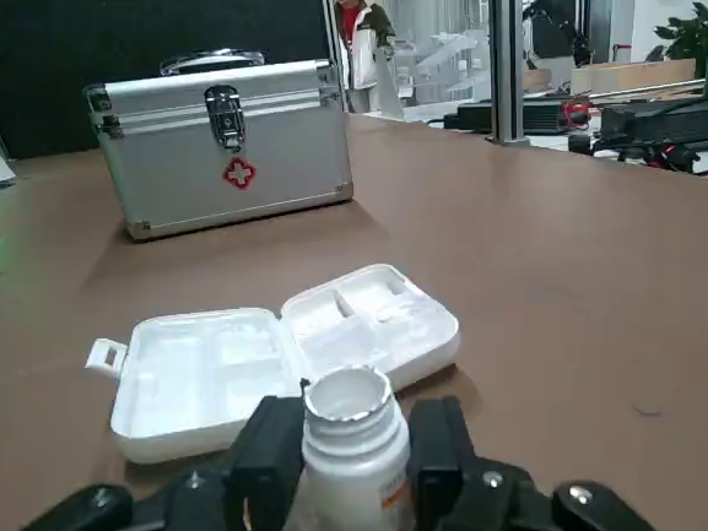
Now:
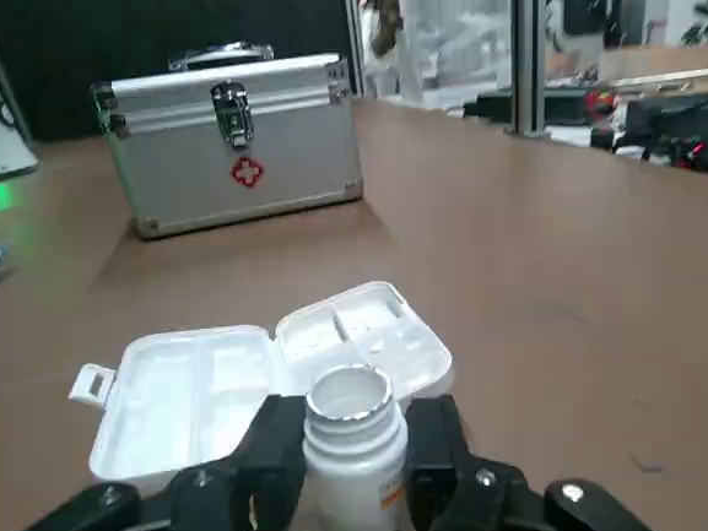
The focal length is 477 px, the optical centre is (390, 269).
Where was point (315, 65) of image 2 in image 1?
[306, 69]
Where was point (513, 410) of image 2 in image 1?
[517, 372]
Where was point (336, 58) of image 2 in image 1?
[327, 63]
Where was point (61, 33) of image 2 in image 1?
[40, 50]
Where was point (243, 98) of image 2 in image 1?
[236, 100]
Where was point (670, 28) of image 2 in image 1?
[634, 50]
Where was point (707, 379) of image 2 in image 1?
[696, 339]
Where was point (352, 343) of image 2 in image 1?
[359, 318]
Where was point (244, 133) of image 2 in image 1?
[237, 134]
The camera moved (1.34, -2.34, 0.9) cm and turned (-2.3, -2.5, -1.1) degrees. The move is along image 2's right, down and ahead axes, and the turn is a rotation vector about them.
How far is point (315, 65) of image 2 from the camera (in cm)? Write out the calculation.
Match in image 1: (306, 69)
Lens distortion: small
Corrected for the turn = (306, 69) rotated by (2.3, 2.5, 1.1) degrees = (330, 46)
Shift in y = 46 - 65 = -19 px
Pixels from centre = 46 - 269 = -223 px
Depth = (focal length * move down - pixels from centre * move ahead) / shift = (477 * (-2.34) - (-223) * 0.9) / (-19) = (-1116.18 - (-200.7)) / (-19) = -915.48 / (-19) = 48.2 cm
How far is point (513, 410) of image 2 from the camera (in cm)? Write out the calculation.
Match in image 1: (517, 372)
Lens distortion: small
Corrected for the turn = (517, 372) rotated by (2.3, 2.5, 1.1) degrees = (537, 356)
Shift in y = 356 - 410 = -54 px
Pixels from centre = 356 - 269 = 87 px
Depth = (focal length * move down - pixels from centre * move ahead) / shift = (477 * (-2.34) - 87 * 0.9) / (-54) = (-1116.18 - 78.3) / (-54) = -1194.48 / (-54) = 22.1 cm
